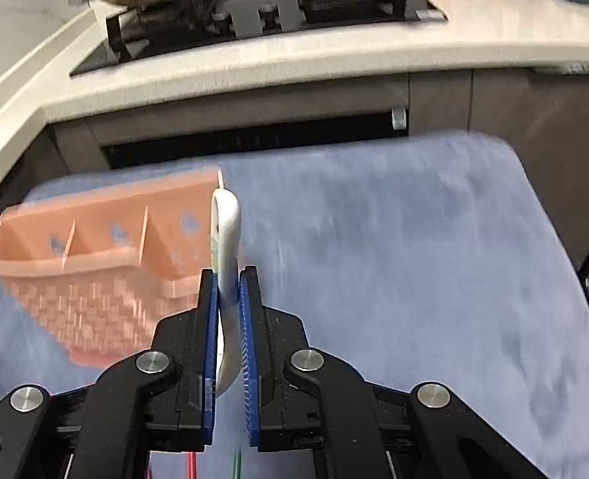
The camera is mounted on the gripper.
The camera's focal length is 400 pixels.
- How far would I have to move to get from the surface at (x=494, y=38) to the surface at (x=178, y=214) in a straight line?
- 59.9 centimetres
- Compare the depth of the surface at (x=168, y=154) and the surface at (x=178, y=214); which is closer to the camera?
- The surface at (x=178, y=214)
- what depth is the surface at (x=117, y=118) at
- 66.7 centimetres
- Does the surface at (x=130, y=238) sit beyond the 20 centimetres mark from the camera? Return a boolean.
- True
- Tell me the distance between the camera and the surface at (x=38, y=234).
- 28.3 centimetres
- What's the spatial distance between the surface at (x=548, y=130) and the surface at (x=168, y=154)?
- 76.8 centimetres
